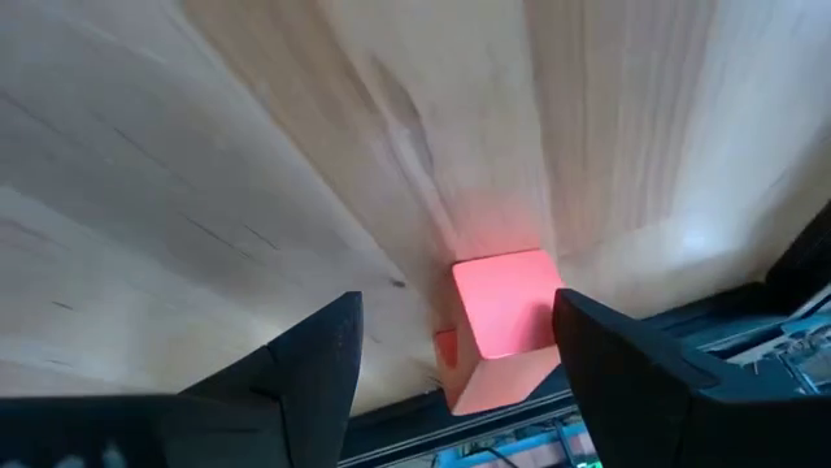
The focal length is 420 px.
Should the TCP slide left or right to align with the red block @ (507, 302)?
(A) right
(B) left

A

